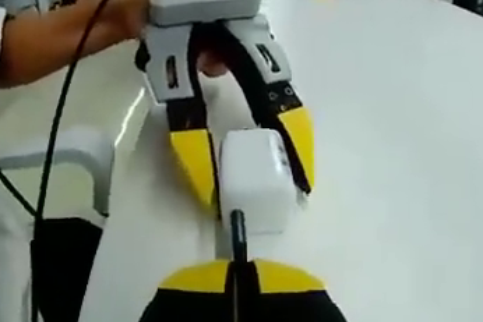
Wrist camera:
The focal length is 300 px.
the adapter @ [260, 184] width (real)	35 millimetres.
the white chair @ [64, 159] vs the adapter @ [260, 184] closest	The adapter.
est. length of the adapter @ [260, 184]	57 millimetres.
